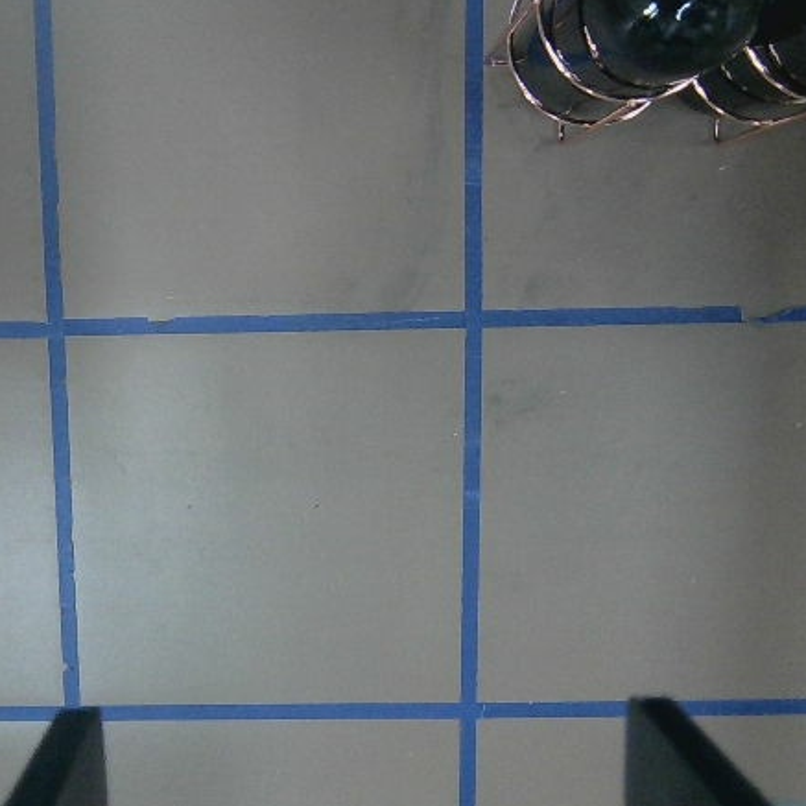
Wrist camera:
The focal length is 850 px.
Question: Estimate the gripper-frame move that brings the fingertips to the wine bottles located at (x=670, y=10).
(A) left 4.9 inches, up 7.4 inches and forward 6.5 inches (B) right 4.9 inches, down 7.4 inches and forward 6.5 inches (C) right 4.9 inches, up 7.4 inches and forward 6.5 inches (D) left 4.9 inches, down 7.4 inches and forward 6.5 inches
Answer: C

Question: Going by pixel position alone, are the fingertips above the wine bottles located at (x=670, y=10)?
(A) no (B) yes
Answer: A

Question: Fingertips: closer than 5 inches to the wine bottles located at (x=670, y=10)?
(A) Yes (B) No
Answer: B

